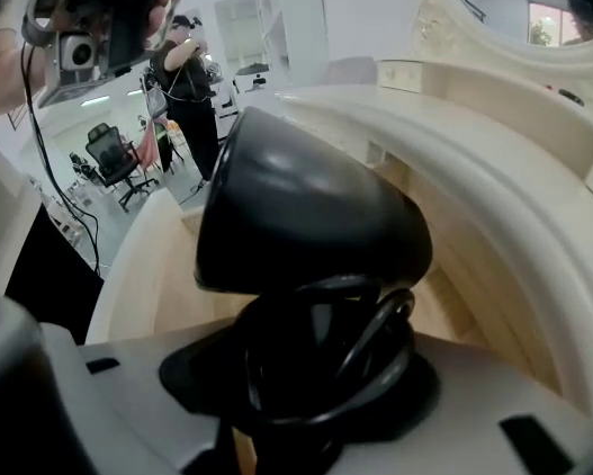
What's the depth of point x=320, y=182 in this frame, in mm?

82 mm.

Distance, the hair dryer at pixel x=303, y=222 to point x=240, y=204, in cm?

2.9 cm.

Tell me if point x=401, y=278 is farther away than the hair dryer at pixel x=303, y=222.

Yes.

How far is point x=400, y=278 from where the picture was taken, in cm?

10.8 cm.

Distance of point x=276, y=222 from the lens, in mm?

73 mm.

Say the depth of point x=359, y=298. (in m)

0.089 m.

